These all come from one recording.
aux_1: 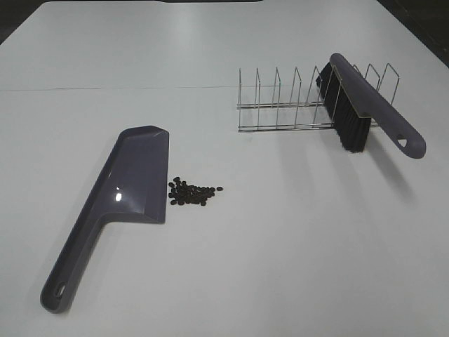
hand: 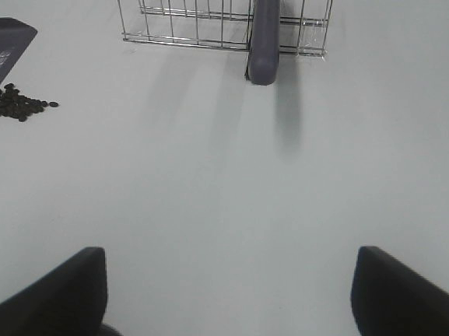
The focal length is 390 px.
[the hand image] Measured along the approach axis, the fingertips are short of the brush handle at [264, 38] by 29.1 centimetres.
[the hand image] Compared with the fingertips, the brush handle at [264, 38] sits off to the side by 3.9 centimetres to the right.
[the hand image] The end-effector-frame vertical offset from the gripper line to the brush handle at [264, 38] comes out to 6.0 centimetres up.
